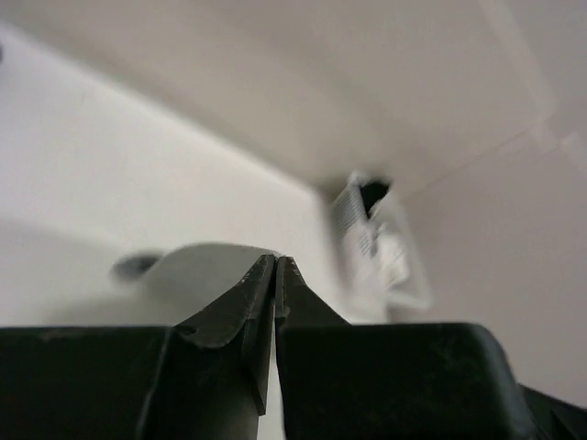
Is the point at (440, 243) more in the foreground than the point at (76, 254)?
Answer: No.
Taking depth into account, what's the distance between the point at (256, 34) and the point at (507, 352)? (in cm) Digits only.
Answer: 82
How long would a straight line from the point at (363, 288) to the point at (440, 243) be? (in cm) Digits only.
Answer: 27
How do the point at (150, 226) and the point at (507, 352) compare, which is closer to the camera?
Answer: point at (150, 226)
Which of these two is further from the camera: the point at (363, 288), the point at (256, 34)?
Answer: point at (363, 288)
